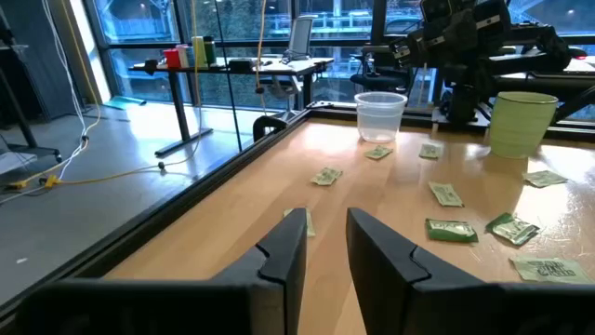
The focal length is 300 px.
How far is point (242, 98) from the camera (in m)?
3.715
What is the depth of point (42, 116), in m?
4.008
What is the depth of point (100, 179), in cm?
254.2
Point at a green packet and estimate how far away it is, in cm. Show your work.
Position in the image: (444, 231)
Endpoints: (427, 229), (475, 232)
Apparent size = sqrt((475 - 427)^2 + (232 - 229)^2) = 48 px
Real size ≈ 5.4 cm
Depth = focal length * real size / apparent size = 300 * 5.4 / 48 = 33.8 cm
